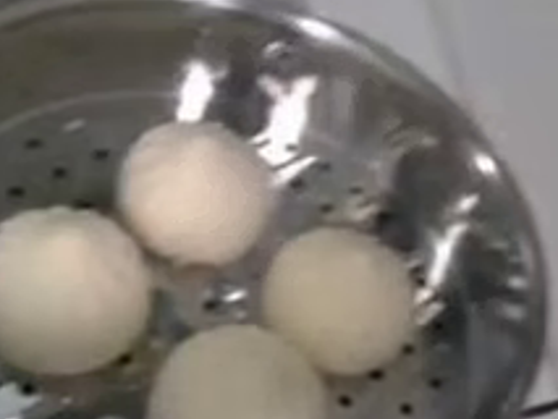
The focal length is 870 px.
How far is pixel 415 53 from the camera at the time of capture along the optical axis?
84.7 cm

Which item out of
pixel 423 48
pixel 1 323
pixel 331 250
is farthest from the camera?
pixel 423 48

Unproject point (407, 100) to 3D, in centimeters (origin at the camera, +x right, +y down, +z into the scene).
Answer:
(6.9, -5.7, 46.8)

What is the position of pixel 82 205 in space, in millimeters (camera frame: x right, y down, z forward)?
(-93, 0, 448)

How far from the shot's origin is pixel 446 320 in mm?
442

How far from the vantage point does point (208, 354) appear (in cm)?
37.7

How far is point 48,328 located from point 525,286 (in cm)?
20.8

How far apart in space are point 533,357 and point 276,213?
163mm

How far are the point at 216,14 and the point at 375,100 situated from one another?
94 millimetres

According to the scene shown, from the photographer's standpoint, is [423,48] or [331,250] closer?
[331,250]

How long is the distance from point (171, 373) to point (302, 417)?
0.058 meters

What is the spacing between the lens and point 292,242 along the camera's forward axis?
429 millimetres

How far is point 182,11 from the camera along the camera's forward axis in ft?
1.560

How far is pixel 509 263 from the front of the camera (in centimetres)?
41.1

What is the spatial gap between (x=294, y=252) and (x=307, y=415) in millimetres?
83

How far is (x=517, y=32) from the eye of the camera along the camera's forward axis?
28.92 inches

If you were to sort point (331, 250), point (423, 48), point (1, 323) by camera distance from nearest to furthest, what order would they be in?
point (1, 323)
point (331, 250)
point (423, 48)

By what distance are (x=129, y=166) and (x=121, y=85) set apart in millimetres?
78

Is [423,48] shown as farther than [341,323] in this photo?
Yes

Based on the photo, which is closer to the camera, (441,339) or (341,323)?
(341,323)

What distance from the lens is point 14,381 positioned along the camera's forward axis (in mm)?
379

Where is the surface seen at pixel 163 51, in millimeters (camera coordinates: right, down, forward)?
(-58, -82, 491)

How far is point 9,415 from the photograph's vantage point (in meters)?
0.369
